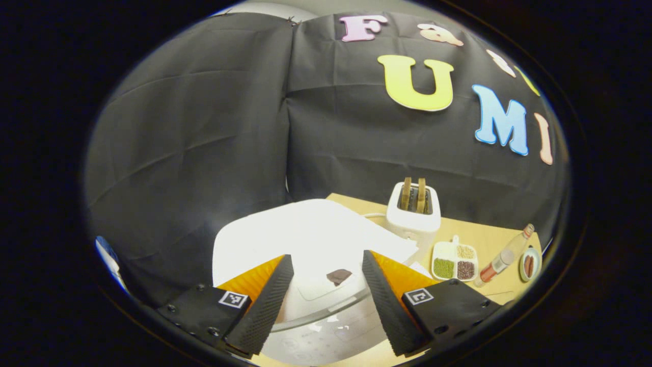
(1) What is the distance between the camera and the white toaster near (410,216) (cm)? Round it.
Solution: The white toaster near (410,216) sits about 32 cm away.
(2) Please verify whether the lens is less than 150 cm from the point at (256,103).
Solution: yes
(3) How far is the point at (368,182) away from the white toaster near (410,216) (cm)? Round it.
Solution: Straight line: 47 cm.
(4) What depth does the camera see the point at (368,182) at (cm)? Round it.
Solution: 78 cm.
